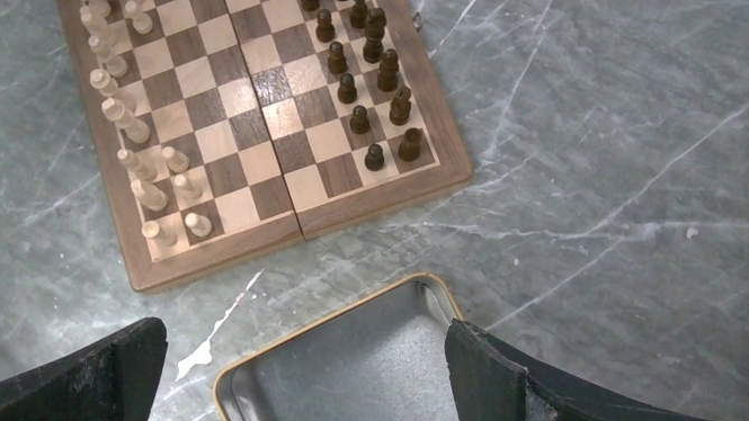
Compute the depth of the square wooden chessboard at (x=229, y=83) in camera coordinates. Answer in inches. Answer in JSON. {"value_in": 16.1}
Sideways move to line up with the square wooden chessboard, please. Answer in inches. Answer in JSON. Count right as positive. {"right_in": -2.9}
